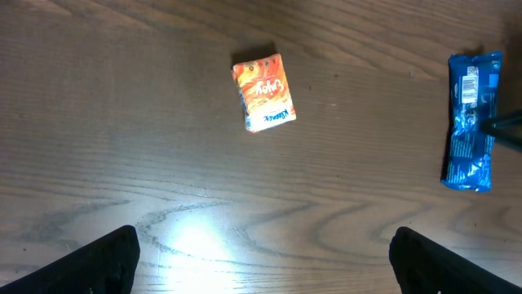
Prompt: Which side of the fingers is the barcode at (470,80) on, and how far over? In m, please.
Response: right 0.279 m

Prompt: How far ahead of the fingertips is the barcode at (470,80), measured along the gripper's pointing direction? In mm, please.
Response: ~287 mm

